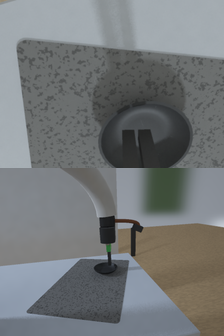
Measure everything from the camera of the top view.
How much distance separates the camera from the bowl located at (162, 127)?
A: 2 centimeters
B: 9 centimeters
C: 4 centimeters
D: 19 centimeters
D
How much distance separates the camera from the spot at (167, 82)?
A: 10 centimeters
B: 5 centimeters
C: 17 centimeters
C
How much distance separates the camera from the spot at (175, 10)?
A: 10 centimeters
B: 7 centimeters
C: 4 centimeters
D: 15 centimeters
D
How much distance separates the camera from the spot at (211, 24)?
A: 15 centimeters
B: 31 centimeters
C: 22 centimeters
A
